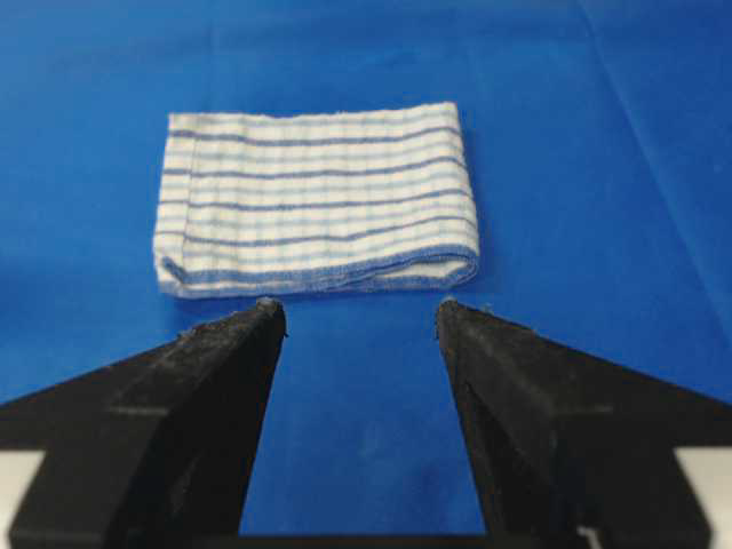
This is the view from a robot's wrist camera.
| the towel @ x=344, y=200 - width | 18.1 cm |
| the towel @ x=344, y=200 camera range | 43.8 cm |
